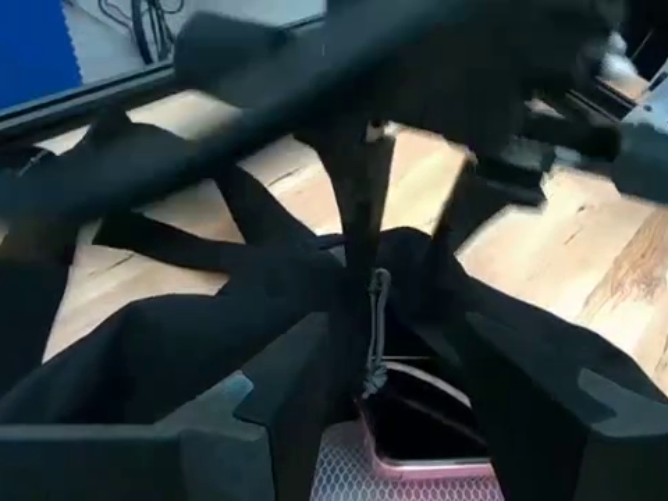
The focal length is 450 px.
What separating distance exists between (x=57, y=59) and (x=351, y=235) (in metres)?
1.441

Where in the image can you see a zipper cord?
(380,327)

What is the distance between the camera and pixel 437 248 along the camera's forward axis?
179 millimetres

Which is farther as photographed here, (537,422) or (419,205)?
(419,205)

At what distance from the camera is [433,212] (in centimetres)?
37.0

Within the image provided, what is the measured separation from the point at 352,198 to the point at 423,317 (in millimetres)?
67

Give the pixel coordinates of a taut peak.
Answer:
(408, 251)

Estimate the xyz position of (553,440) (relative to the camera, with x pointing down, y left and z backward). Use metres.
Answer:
(0.028, -0.033, -0.064)

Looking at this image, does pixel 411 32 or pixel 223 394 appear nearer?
pixel 223 394

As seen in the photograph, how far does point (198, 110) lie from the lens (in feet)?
1.291

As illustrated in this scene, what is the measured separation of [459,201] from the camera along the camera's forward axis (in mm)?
159

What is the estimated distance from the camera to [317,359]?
0.279ft

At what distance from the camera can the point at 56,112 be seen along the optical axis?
34.7 centimetres

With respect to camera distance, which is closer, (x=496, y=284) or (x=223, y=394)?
(x=223, y=394)

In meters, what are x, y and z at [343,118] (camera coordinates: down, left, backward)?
(-0.043, -0.003, -0.148)

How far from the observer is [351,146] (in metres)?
0.157

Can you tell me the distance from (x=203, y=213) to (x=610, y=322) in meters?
0.316

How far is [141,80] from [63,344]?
230mm

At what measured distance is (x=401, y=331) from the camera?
20.5 cm
